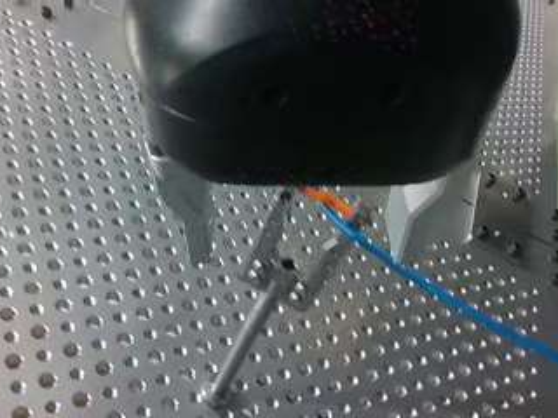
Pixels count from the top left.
The distance from the camera to the fork clip at 285,276 is 8.2 inches.
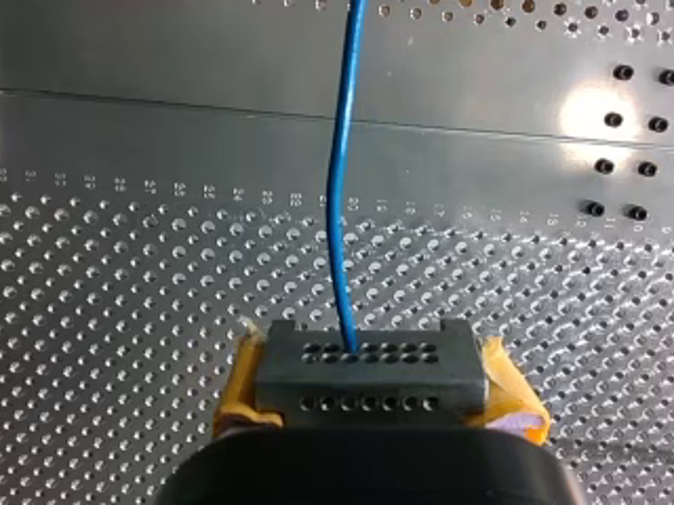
The distance from the camera to the spot at pixel 85,255 is 17.9 inches.
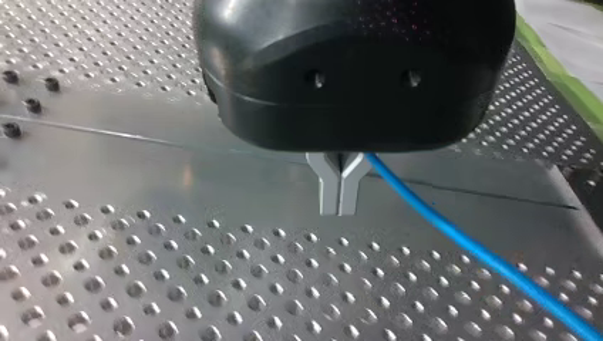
The distance from the camera to the spot at pixel 538,27 is 27.7 inches.
